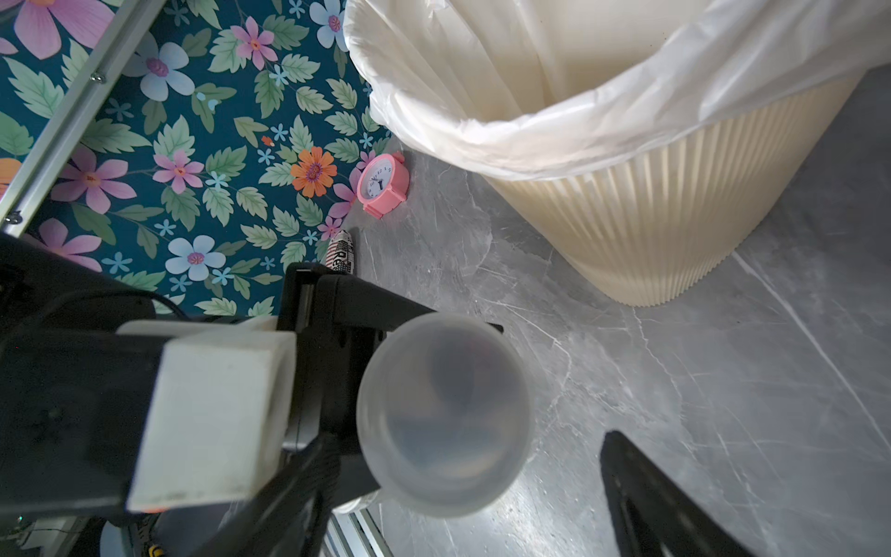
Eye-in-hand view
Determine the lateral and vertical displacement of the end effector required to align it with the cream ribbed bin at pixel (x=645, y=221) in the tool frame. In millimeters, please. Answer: 91 mm to the right and 39 mm up
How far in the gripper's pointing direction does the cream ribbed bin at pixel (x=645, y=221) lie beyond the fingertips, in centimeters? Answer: ~8.9 cm
